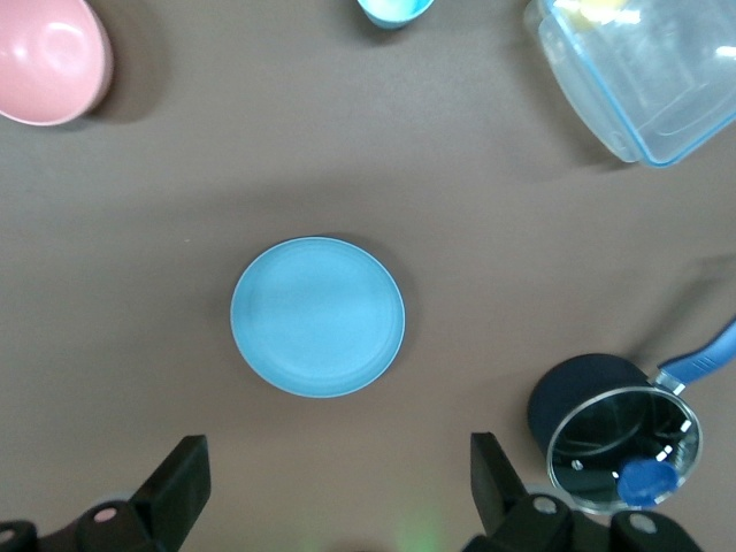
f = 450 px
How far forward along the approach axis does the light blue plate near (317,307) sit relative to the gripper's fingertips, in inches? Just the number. 14.5
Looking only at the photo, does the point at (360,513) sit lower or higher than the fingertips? lower
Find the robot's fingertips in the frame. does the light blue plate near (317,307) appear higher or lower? higher
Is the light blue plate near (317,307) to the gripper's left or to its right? left
